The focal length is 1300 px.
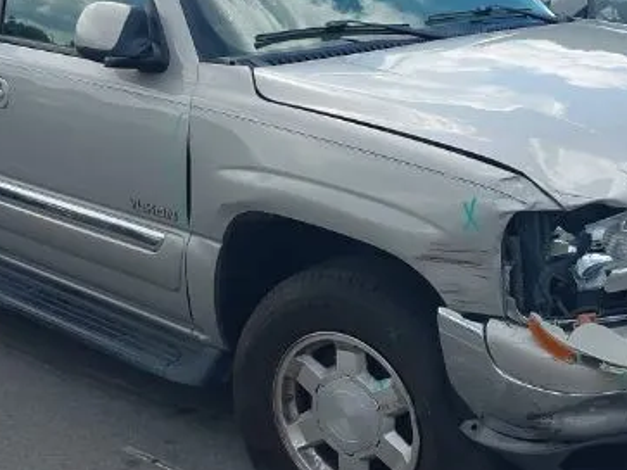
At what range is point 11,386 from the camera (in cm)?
521

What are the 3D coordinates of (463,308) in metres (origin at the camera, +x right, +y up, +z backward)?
(0.40, -0.19, -3.42)

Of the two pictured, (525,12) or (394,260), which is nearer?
(394,260)

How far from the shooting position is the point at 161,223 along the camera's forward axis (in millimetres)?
4343

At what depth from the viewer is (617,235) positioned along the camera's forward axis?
11.0 ft

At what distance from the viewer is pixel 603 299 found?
11.1 ft

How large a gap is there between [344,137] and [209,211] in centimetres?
65

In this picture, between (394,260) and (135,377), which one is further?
(135,377)

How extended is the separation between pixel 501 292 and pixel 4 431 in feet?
7.29

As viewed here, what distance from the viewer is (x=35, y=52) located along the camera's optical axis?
485 centimetres

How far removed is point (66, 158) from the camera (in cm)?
470

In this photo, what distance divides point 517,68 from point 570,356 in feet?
3.72

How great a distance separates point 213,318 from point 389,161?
3.32 ft

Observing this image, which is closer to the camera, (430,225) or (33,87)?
(430,225)

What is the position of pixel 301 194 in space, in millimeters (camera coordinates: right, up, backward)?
(-35, 119, -3791)

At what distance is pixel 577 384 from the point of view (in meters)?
3.28

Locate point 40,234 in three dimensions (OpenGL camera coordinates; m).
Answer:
(-1.03, 0.00, -4.94)

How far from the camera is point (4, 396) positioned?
5.11 m

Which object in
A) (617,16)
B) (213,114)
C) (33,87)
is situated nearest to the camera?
(213,114)

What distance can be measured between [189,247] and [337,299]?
0.72 metres

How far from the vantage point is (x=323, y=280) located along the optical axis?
12.5 ft

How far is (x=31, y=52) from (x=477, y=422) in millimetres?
2317

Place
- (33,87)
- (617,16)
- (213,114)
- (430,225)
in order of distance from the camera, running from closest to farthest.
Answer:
(430,225)
(213,114)
(33,87)
(617,16)
